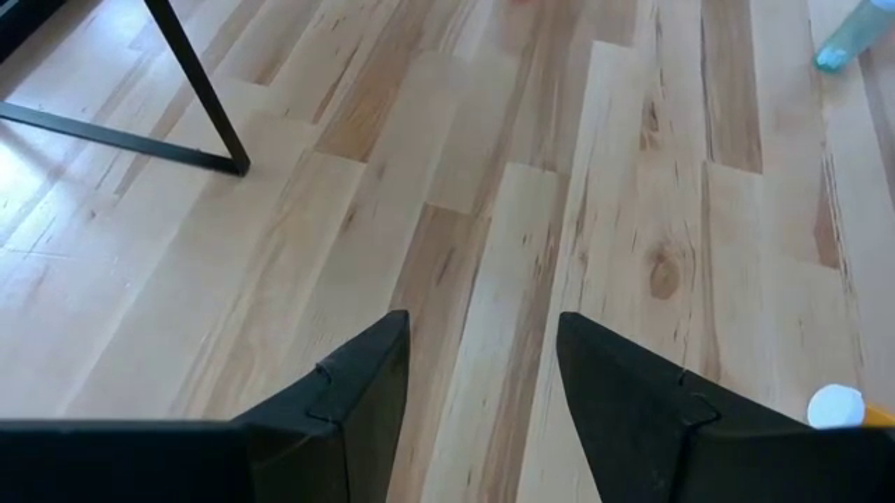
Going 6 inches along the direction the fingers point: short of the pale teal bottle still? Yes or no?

yes

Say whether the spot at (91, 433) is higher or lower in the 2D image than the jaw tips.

lower

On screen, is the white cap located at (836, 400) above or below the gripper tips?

below

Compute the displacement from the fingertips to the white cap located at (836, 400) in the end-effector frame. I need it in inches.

right: 7.3, down: 3.6 and forward: 3.6

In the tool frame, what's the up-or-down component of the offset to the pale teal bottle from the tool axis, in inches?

up: 4.1

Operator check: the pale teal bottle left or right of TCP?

right

